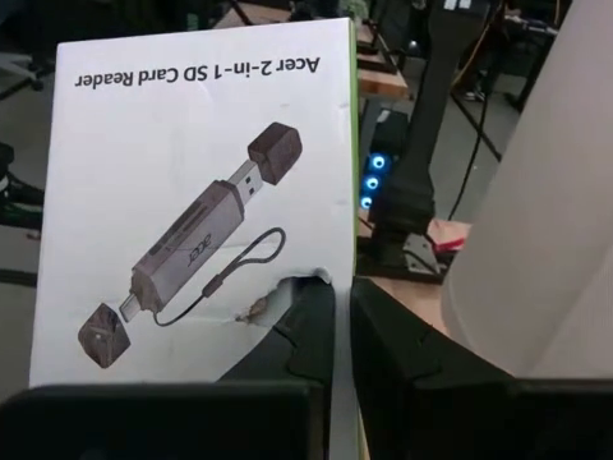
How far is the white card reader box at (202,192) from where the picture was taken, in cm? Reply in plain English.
I'd estimate 11.3 centimeters.
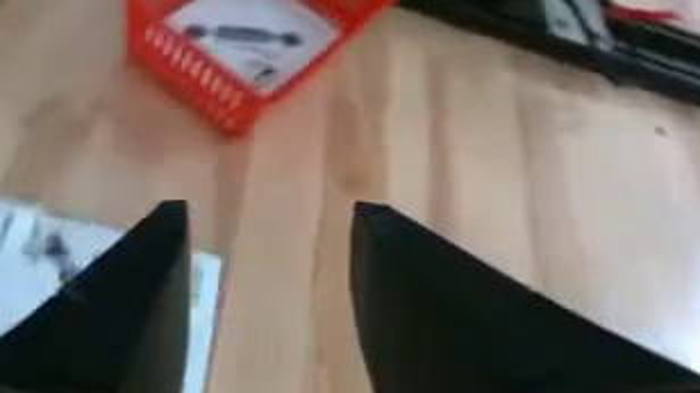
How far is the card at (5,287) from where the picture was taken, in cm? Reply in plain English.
I'd estimate 30.7 centimeters.
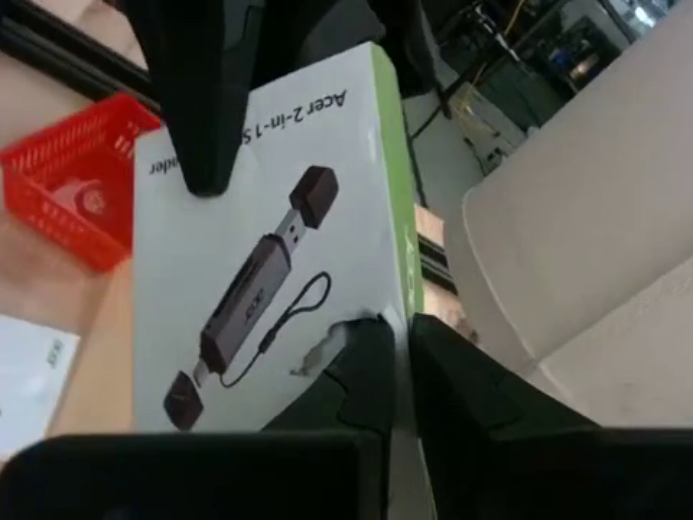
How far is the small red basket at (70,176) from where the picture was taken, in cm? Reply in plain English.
I'd estimate 41.2 centimeters.
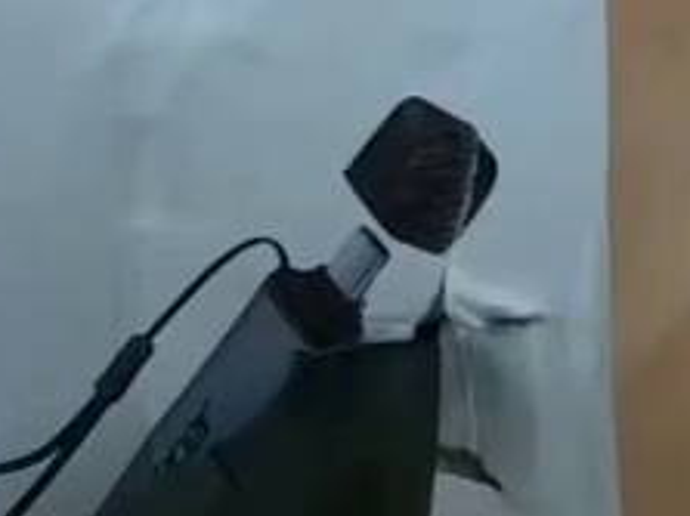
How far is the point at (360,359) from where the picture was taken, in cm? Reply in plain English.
I'd estimate 9.7 centimeters.
